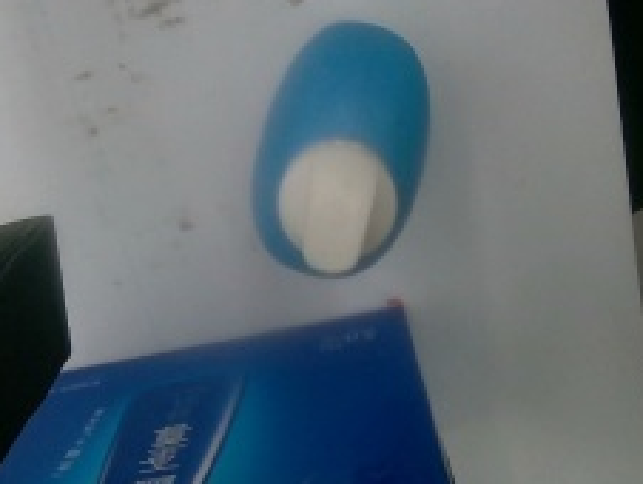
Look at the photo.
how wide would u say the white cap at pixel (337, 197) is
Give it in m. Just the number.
0.032
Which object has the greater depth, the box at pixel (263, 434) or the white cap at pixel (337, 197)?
box
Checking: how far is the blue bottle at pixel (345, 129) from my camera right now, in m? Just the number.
0.176
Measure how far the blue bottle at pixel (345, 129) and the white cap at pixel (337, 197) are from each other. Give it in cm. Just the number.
2.4
